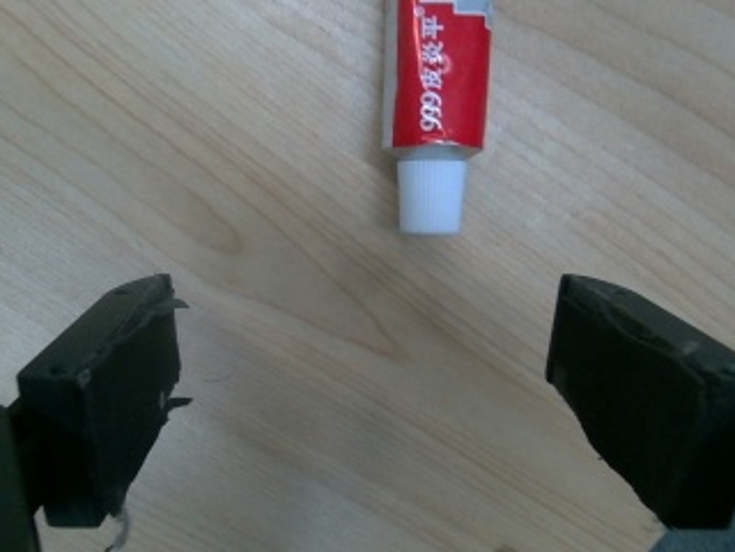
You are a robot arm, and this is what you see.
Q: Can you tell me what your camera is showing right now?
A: A small red and white tube with a white cap lies on a light wood-grain surface, with two dark gripper fingers reaching in from the left and right.
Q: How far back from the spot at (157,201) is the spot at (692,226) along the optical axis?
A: about 2.2 centimeters
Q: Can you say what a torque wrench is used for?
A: It tightens a nut or bolt to a chosen torque.
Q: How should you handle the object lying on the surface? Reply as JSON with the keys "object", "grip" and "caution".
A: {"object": "tube", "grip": "close gently across the sides of the body", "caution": "avoid squeezing hard, as the contents could be forced out or the tube dented"}
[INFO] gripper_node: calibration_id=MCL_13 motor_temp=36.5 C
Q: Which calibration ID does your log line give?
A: MCL_13
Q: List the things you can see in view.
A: Capped tube, wooden surface, two black gripper fingers
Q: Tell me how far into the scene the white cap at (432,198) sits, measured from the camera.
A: about 10.6 centimeters
